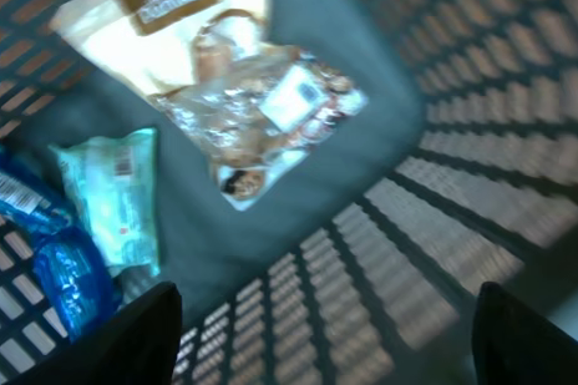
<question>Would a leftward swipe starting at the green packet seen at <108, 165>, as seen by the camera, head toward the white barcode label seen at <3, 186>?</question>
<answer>Yes.</answer>
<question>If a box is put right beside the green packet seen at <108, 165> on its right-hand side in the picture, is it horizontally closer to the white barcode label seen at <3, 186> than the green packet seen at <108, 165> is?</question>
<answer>No.</answer>
